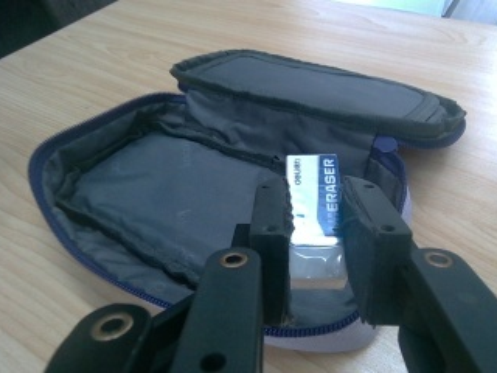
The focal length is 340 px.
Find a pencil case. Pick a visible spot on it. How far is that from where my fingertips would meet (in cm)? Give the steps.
Where the fingertips would meet: at (313, 205), depth ≈ 11.2 cm
Pencil case: at (146, 176), depth ≈ 23.2 cm
Ahead = object depth − fingertip depth = 23.2 − 11.2 = 12.0 cm
Right of the fingertips ≈ -10.5 cm
Down from the fingertips ≈ -1.3 cm
Straight-line distance = √(ahead² + right² + down²) = √(12.0² + (-10.5)² + (-1.3)²) = 16.0 cm
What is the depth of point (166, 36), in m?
0.39
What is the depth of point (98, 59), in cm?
36.8
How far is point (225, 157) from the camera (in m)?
0.24
